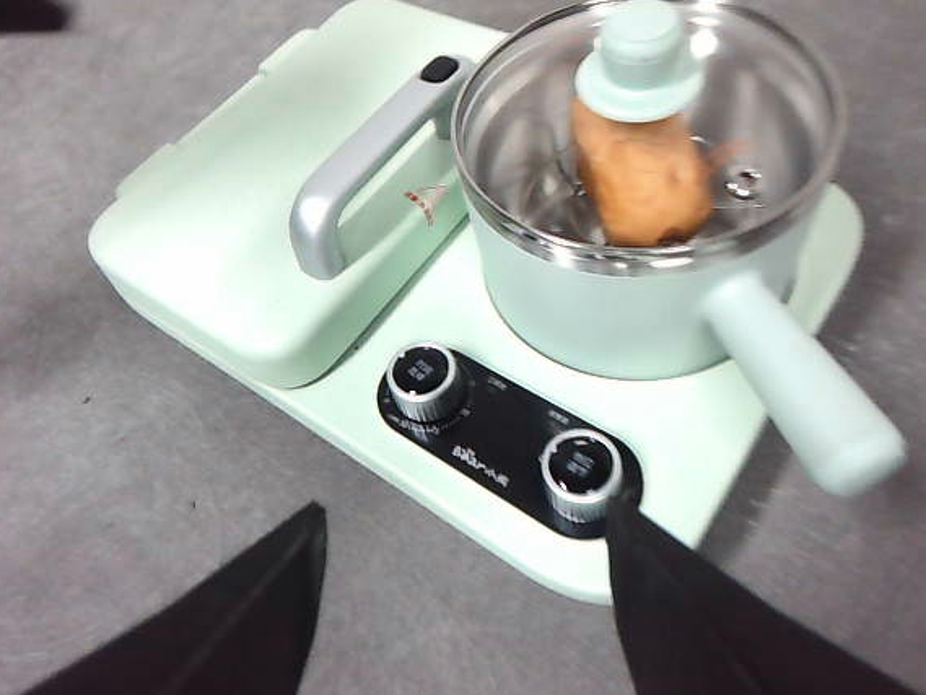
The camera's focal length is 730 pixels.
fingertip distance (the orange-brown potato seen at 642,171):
0.217 m
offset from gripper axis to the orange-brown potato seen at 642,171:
right: 0.073 m, then up: 0.031 m
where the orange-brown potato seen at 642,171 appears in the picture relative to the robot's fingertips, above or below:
above
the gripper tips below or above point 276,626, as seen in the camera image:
above
